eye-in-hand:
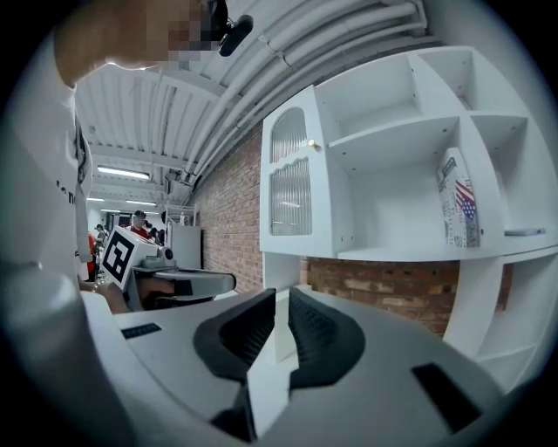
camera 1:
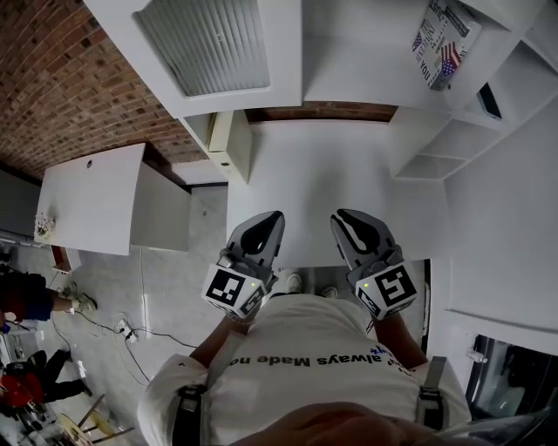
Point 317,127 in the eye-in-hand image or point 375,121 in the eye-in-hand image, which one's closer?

Point 317,127 in the eye-in-hand image.

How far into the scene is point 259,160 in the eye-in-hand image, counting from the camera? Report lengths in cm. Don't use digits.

One hundred fourteen centimetres.

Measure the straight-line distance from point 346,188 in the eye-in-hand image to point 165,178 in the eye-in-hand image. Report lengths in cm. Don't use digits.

Four hundred three centimetres.

